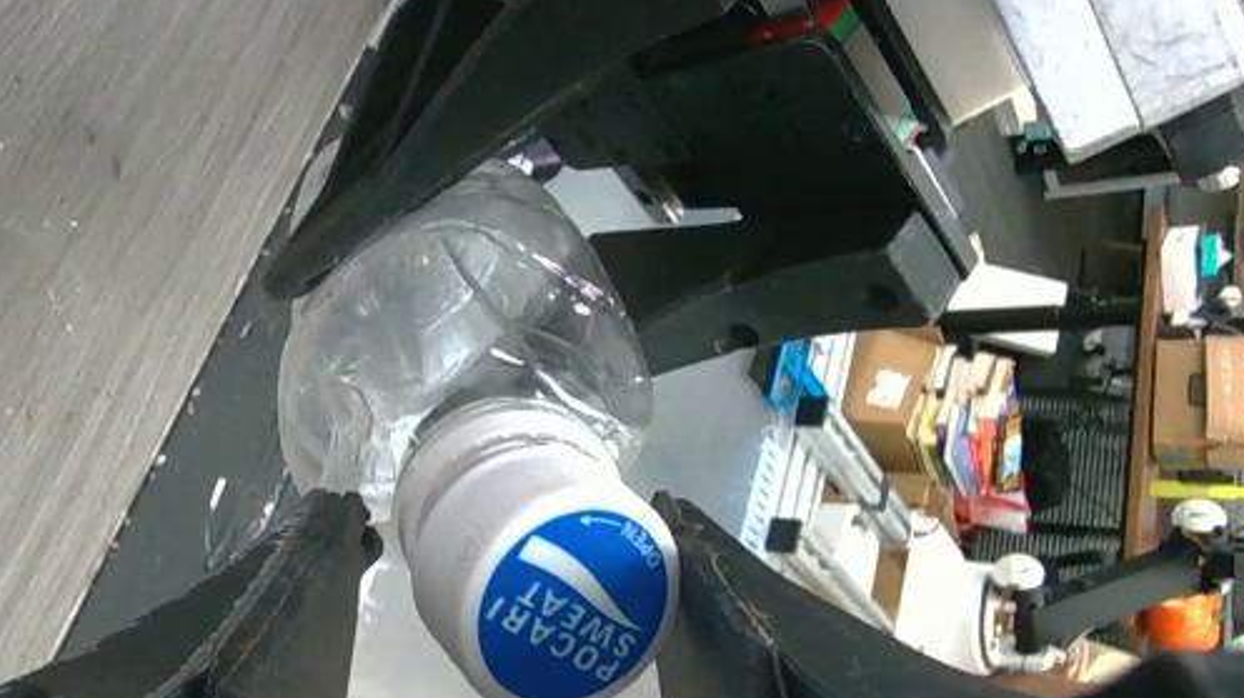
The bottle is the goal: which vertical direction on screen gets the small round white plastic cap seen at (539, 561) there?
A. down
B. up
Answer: B
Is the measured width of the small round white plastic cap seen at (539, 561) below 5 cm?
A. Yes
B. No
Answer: A
